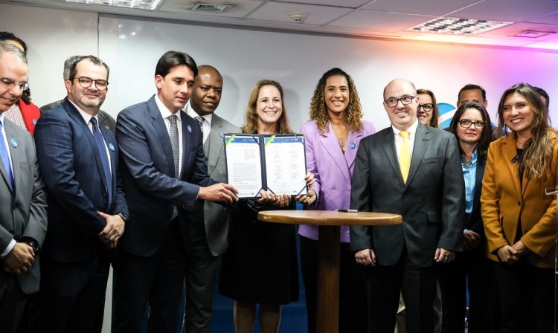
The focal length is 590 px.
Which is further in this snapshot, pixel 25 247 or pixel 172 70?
pixel 172 70

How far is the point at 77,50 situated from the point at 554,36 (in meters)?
4.83

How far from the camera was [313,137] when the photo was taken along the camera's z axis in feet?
14.2

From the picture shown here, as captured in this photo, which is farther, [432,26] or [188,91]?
[432,26]

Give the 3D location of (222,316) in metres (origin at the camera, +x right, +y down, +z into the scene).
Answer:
(-0.51, 1.35, 5.33)

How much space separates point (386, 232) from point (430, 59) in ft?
11.1

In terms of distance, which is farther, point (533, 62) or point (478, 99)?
point (533, 62)

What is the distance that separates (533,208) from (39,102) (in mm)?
4076

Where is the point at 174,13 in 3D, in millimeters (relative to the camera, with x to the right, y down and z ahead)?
(-933, -1371, 5285)

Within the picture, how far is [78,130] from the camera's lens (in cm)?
324

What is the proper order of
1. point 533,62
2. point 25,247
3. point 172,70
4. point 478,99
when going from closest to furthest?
1. point 25,247
2. point 172,70
3. point 478,99
4. point 533,62

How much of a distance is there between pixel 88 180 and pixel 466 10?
3.54 m

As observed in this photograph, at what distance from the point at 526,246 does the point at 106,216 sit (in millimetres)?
2532

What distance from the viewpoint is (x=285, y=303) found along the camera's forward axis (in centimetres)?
397

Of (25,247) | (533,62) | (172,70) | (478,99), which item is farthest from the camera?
(533,62)

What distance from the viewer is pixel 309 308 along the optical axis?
13.6ft

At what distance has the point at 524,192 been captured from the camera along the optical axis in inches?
148

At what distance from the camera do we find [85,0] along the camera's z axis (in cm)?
492

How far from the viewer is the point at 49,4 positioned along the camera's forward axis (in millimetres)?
5066

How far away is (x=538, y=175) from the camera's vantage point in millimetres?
3680

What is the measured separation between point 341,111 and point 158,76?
4.73 feet

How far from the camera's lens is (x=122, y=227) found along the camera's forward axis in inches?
130

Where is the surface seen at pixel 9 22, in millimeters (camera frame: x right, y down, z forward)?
(-2317, -1237, 5086)
